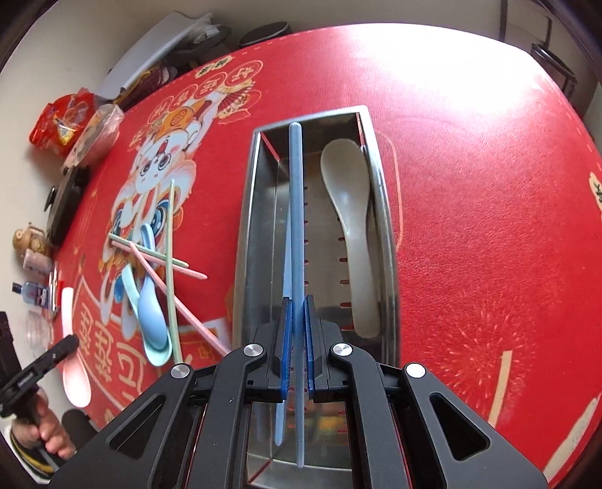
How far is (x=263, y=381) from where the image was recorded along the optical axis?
68 mm

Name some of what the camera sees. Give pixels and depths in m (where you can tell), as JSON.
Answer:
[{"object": "beige spoon", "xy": [348, 210], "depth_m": 0.160}, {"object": "red mat", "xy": [470, 187], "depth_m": 0.147}, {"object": "steel tray", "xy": [244, 233], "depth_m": 0.151}, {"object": "blue chopstick", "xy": [288, 271]}]

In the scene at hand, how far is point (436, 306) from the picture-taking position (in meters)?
0.14

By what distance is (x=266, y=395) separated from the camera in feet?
0.21

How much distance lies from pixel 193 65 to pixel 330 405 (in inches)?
48.91

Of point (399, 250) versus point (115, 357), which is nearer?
point (399, 250)

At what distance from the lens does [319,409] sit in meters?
0.14

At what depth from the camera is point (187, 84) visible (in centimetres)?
37.2

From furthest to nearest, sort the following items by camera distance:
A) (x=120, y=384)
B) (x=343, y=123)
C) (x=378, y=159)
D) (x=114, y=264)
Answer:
1. (x=114, y=264)
2. (x=120, y=384)
3. (x=343, y=123)
4. (x=378, y=159)

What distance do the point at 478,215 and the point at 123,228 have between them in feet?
1.40

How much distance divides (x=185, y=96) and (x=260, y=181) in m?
0.36

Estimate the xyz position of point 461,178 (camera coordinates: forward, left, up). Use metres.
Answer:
(0.152, -0.137, 0.059)

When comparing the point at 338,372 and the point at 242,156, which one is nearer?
the point at 338,372

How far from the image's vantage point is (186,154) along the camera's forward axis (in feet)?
0.89

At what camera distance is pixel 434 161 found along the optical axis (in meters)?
0.16

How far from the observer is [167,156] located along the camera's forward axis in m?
0.29

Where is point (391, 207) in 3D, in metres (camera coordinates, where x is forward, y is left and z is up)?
(0.165, -0.072, 0.032)

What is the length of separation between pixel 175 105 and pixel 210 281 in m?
0.39
